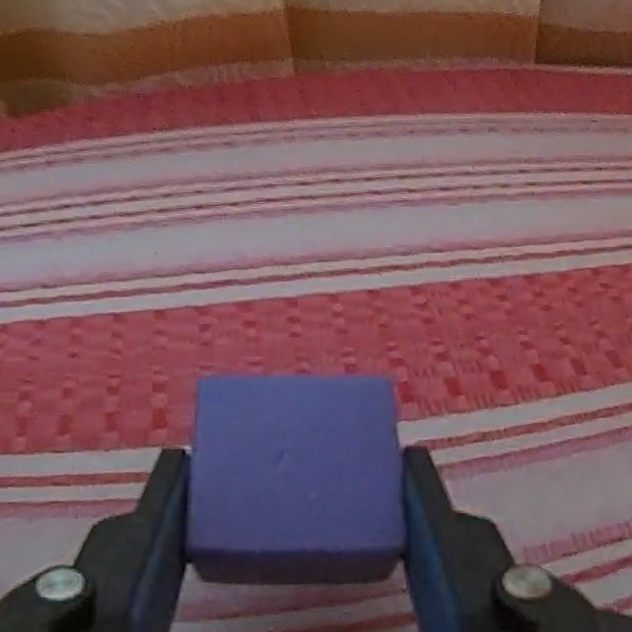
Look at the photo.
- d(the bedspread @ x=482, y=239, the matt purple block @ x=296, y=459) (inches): 6
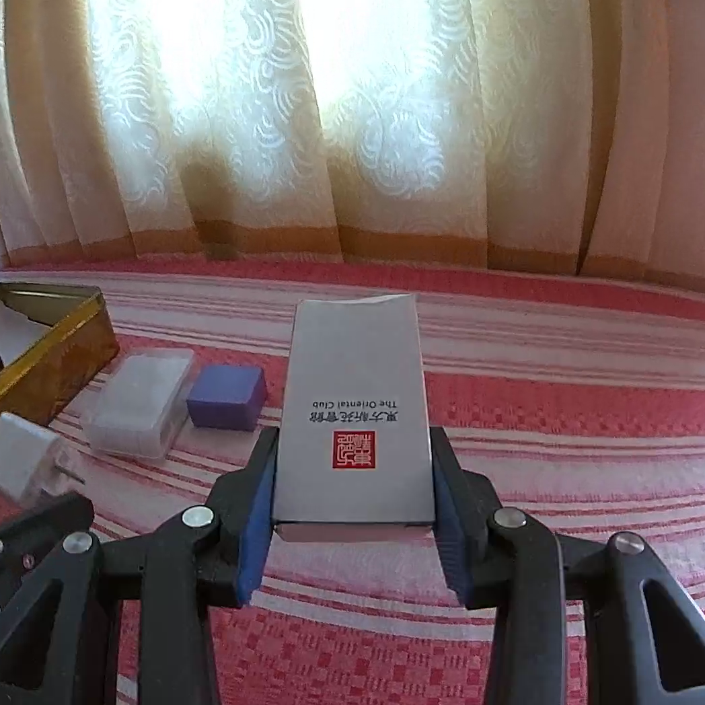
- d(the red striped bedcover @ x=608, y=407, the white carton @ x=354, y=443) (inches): 8
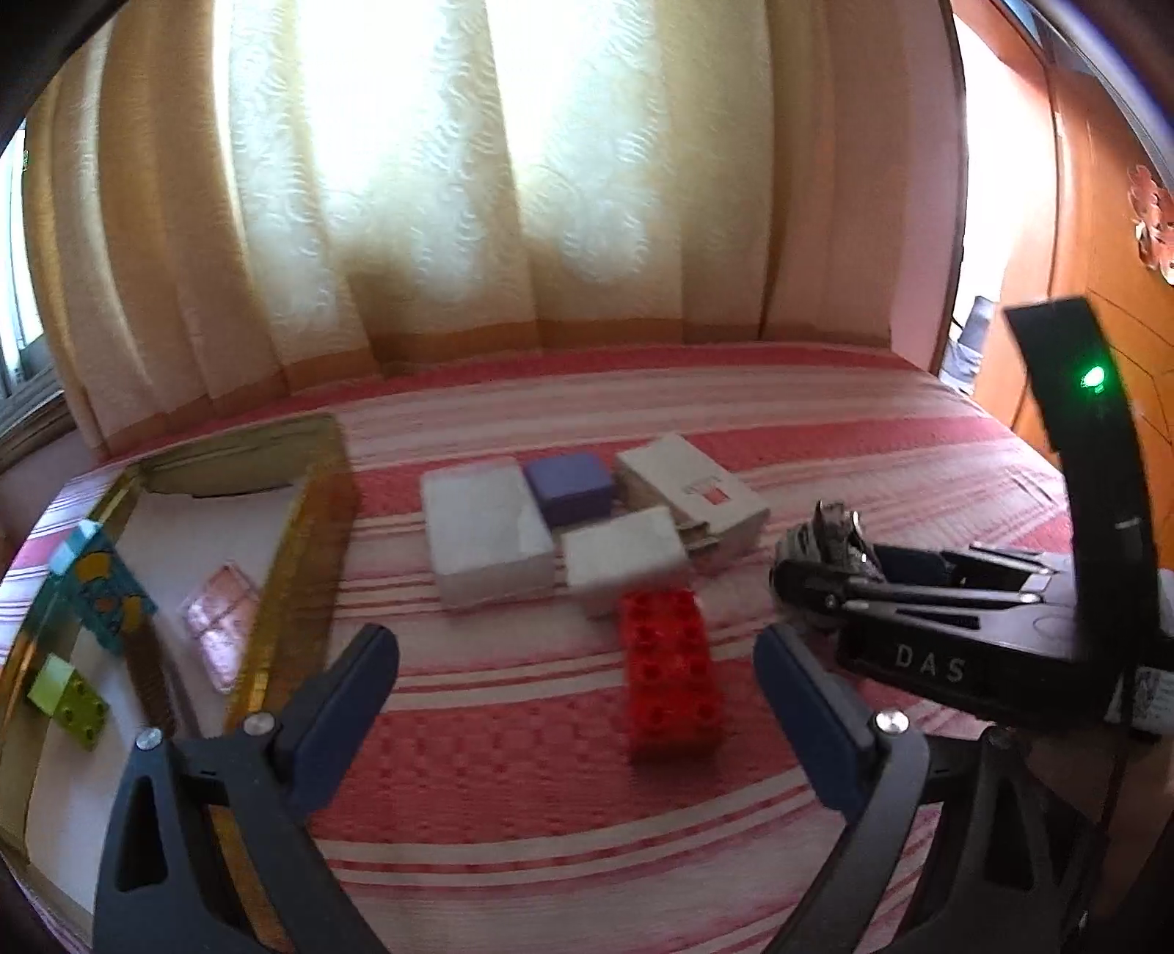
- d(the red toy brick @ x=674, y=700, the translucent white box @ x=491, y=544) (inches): 4
